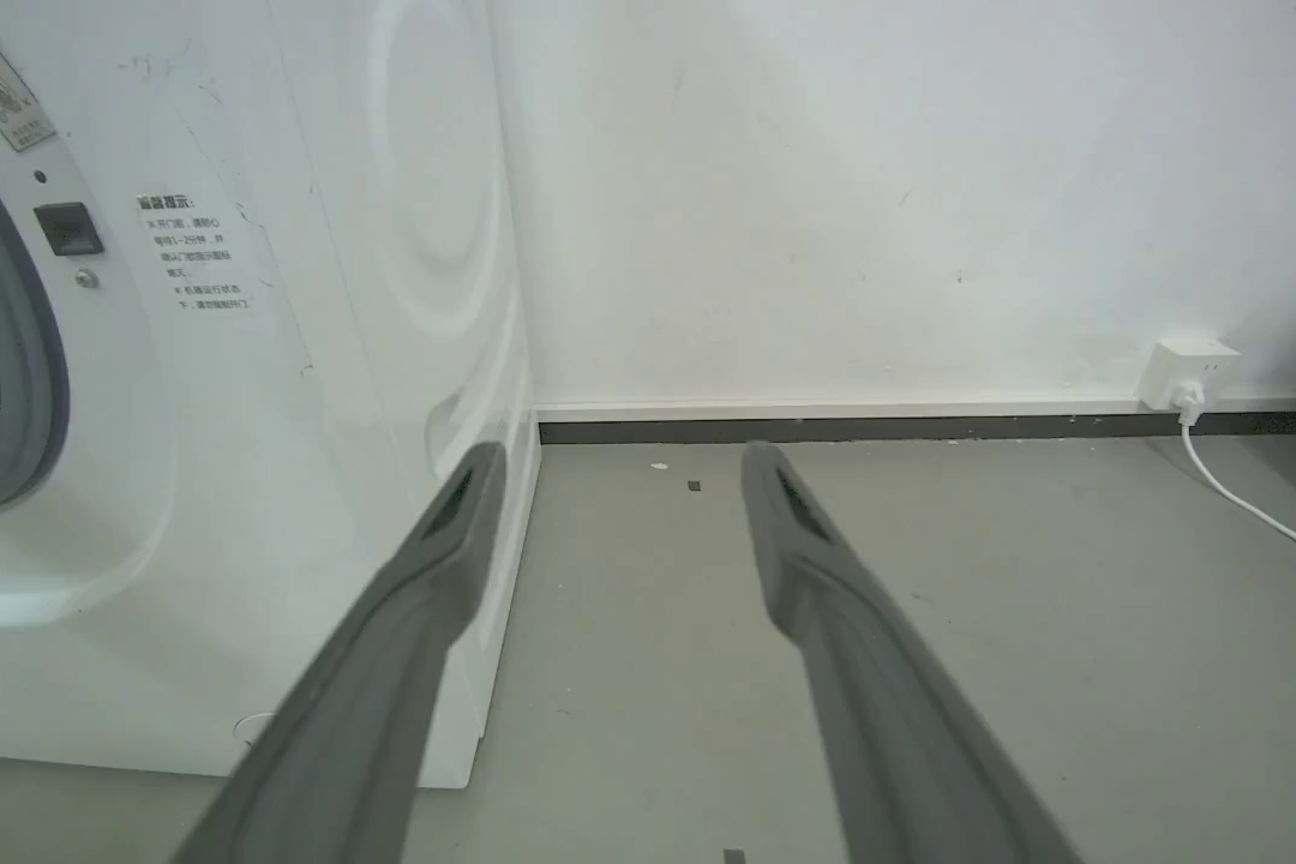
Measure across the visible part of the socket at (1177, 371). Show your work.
Actual size: about 9.2 cm
Edge pixels: (1150, 359), (1217, 389)
Apparent size = sqrt((1217 - 1150)^2 + (389 - 359)^2) = 73 px
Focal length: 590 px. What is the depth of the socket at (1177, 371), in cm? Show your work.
Depth = focal length * actual size / apparent size = 590 * 9.2 / 73 = 74.4 cm
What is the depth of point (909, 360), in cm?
80.2
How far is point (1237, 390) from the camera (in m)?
0.82
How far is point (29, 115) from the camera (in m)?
0.22
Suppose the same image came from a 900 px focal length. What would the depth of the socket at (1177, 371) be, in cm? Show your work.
Depth = focal length * actual size / apparent size = 900 * 9.2 / 73 = 113.4 cm
